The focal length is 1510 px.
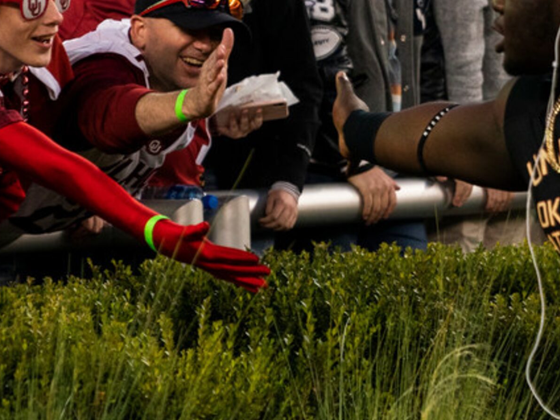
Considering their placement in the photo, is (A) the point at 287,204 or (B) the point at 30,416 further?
(A) the point at 287,204

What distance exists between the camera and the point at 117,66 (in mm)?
4730

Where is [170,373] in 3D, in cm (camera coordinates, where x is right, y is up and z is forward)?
(-25, -37, 346)

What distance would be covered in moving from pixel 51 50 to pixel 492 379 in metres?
1.62

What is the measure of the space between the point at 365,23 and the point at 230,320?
2.35m

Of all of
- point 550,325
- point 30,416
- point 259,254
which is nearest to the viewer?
point 30,416

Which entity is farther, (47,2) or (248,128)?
(248,128)

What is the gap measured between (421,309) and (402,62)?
96.7 inches

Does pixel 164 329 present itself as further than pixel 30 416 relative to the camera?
Yes

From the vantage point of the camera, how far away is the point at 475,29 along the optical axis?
6932mm

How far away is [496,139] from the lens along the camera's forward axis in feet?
11.7

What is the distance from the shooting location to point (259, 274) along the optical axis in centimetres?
390

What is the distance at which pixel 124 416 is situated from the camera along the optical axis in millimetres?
3389

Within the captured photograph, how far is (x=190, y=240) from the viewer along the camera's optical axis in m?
3.79

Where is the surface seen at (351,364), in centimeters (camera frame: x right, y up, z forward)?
(18, -40, 388)

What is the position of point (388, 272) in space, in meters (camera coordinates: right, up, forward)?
(0.34, -0.19, 4.70)

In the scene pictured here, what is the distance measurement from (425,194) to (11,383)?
2867 mm

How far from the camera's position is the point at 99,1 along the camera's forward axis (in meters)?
5.26

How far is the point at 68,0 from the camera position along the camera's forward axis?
4477 mm

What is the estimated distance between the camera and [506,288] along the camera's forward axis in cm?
493

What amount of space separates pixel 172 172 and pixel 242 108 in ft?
1.18

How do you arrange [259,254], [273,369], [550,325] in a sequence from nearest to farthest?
1. [273,369]
2. [550,325]
3. [259,254]

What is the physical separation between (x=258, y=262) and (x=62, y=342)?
27.5 inches
